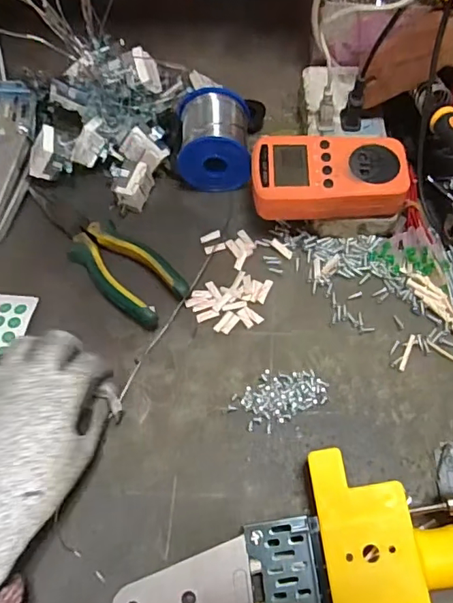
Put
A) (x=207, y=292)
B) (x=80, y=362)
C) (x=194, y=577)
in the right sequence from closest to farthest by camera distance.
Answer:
(x=194, y=577) < (x=80, y=362) < (x=207, y=292)

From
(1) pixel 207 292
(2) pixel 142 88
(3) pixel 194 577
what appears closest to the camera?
(3) pixel 194 577

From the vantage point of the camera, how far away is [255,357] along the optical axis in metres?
0.41

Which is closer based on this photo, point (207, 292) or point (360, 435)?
point (360, 435)

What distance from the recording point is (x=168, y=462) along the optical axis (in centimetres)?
37.4

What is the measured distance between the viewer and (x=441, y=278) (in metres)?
0.42

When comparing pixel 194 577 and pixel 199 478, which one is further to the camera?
pixel 199 478

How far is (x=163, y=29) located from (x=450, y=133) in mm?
403

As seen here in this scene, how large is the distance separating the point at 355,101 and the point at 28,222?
1.038 feet

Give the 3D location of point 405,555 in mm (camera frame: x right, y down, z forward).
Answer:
(112, 160, 290)

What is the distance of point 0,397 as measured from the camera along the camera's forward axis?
12.75 inches

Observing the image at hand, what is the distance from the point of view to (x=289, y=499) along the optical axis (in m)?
0.36

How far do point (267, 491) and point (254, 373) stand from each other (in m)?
0.09

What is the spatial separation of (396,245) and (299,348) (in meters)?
0.13

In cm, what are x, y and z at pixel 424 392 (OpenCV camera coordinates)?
(16.2, 7.4, 38.3)

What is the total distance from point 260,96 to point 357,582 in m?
0.47

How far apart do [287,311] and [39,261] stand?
0.727ft

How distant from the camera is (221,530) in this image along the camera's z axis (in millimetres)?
348

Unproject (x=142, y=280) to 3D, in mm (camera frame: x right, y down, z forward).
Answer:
(-70, -17, 441)

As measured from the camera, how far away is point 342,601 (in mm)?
289

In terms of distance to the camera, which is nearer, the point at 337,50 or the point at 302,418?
the point at 302,418

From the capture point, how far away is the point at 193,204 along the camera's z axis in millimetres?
484

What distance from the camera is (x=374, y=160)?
408mm
